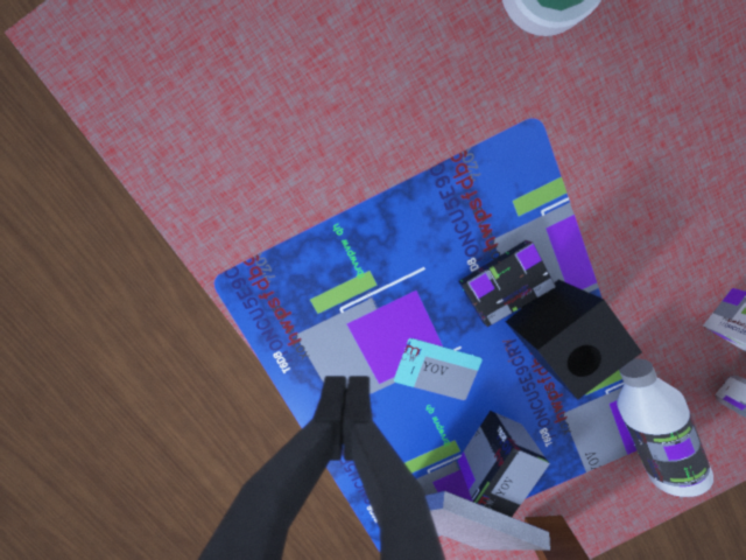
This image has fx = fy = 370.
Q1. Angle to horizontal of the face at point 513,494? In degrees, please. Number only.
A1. 0

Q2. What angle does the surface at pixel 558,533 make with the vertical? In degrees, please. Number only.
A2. 0

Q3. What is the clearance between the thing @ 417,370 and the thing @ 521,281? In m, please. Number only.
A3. 0.04

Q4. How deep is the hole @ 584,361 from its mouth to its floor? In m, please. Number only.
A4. 0.02

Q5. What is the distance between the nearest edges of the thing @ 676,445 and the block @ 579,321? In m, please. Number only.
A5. 0.05

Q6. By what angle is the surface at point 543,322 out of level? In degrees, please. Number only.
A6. 90

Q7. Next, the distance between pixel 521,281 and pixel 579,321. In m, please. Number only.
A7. 0.07

